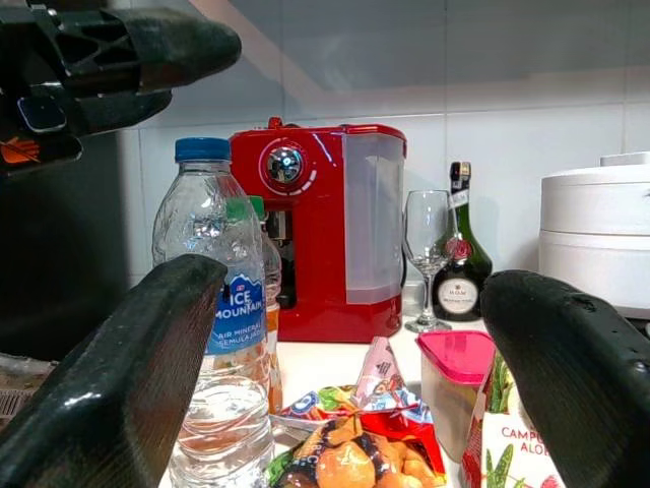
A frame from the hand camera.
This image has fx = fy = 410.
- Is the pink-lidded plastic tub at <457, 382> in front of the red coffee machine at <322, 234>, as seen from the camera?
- yes
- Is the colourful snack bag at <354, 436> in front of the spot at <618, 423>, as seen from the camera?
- no
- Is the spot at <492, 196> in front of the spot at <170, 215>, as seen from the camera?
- no
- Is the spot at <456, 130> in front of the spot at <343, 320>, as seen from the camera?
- no
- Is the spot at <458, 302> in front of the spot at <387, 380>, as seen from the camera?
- no
